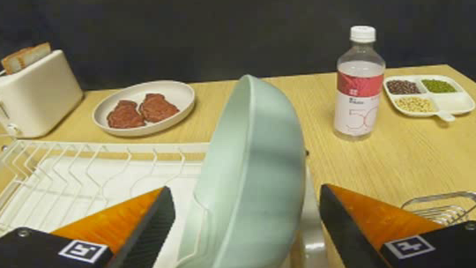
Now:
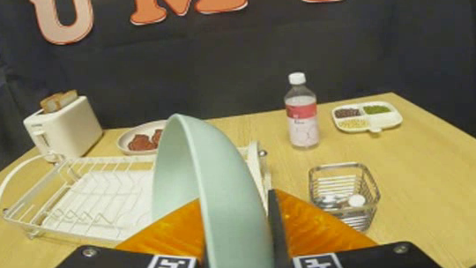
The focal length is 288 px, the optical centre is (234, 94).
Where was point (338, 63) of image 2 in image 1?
[391, 21]
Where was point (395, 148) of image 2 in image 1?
[469, 145]
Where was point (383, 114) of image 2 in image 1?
[449, 94]
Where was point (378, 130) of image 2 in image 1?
[449, 117]
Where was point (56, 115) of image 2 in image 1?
[16, 77]
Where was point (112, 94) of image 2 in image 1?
[98, 47]
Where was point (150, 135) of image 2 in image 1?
[138, 102]
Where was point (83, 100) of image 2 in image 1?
[57, 55]
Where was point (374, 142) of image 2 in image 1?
[442, 134]
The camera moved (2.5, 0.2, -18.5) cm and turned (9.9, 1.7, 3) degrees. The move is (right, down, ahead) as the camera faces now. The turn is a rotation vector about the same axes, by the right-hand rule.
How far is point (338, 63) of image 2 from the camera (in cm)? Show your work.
Same point in image 1: (391, 21)
Lens distortion: too large to triangulate
Depth by eye ≈ 78.8 cm
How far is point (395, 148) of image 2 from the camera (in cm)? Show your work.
Same point in image 1: (469, 145)
Lens distortion: too large to triangulate
Depth by eye ≈ 47.5 cm
